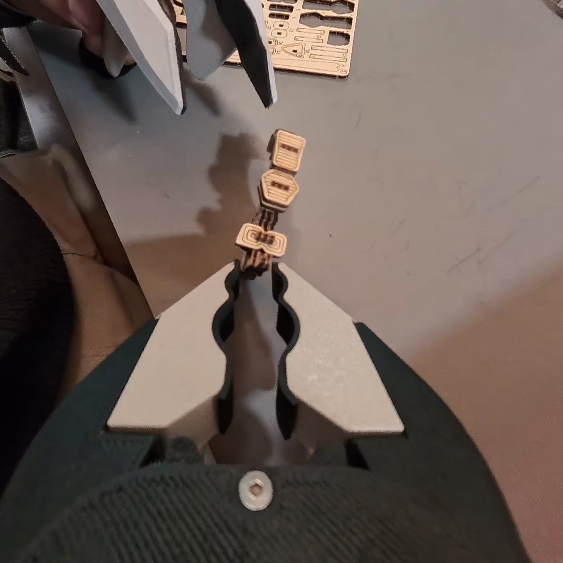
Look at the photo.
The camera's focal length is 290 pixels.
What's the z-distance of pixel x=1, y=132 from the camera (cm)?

Pixel x=1, y=132 sits about 102.5cm away.

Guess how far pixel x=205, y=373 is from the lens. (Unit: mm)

Looks like 74mm.

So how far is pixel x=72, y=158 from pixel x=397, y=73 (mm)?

Roughly 311mm in a straight line.

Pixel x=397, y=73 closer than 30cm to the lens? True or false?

true

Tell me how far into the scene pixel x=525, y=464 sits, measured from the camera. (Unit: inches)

About 5.6in from the camera.

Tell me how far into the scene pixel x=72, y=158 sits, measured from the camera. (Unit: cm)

28.9cm from the camera.

